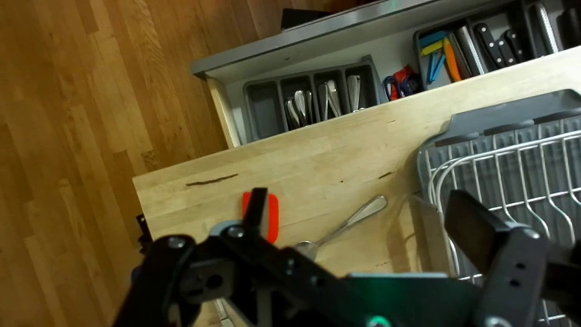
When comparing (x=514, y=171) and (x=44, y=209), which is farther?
(x=44, y=209)

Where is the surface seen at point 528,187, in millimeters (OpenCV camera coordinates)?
(328, 31, 463)

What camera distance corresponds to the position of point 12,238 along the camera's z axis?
148.9cm

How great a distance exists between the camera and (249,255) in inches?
3.98

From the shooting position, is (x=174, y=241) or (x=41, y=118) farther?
(x=41, y=118)

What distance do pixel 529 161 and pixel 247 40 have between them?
1166mm

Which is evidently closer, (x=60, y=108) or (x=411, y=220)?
(x=411, y=220)

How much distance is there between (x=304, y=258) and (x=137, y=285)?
4.5cm

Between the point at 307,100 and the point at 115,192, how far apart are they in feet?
3.80

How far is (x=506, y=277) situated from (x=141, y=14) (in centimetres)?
160.1

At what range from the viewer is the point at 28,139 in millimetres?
1449

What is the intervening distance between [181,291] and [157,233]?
1.560ft

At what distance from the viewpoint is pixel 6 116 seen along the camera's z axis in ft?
4.74

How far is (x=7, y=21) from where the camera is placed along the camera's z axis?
1403mm

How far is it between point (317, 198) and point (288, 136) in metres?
0.10

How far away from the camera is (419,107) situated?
0.50 meters

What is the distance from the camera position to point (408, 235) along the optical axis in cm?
51.6

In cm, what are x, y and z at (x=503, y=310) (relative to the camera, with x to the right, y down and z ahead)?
(4.6, 3.2, 7.2)

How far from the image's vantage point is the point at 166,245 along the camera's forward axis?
0.10 meters

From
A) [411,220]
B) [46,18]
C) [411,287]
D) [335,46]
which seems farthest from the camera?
[46,18]

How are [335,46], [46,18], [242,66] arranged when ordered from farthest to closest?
[46,18] > [335,46] > [242,66]

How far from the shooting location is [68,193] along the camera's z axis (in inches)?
57.61

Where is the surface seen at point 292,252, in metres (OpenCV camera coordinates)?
(0.000, 0.025, 0.097)
